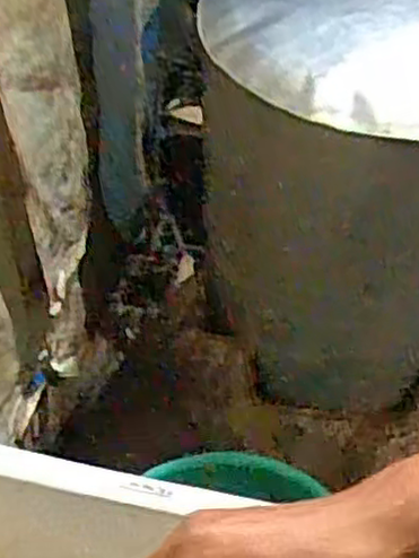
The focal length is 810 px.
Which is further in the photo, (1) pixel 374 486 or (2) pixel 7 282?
(2) pixel 7 282

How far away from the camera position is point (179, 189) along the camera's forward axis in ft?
5.29

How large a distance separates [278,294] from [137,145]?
0.60 metres

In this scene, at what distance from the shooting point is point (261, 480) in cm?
99.2

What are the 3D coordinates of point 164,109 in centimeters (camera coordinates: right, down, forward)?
(-8.1, -30.0, 153.8)

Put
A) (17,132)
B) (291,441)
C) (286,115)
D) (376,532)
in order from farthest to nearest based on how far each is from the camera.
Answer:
1. (291,441)
2. (17,132)
3. (286,115)
4. (376,532)

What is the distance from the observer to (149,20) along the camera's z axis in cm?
138.0

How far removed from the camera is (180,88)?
1.53 meters

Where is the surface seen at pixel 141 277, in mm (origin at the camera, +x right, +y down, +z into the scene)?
(-133, 1, 1612)

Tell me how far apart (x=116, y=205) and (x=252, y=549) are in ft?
4.07

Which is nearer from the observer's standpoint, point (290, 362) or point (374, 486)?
point (374, 486)

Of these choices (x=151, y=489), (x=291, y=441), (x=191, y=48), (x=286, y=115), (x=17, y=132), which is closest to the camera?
(x=151, y=489)

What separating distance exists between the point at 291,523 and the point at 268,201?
2.054 ft

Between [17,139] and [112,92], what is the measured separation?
1.523 ft

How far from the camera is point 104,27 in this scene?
52.33 inches

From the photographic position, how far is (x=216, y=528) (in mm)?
338

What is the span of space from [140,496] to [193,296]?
530 mm

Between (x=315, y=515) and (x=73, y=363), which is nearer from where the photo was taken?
(x=315, y=515)

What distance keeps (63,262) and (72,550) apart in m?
0.46

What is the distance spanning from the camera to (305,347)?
1064mm

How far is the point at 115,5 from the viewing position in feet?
4.32

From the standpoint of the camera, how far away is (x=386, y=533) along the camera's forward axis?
0.33 m

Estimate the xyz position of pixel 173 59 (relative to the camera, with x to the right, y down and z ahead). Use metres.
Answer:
(-0.062, -0.370, 1.474)
